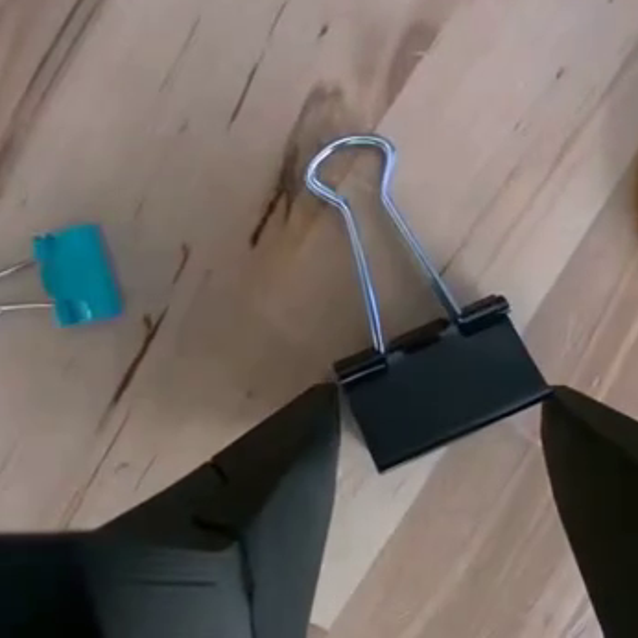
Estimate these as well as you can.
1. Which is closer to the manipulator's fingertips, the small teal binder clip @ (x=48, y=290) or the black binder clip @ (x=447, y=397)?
the black binder clip
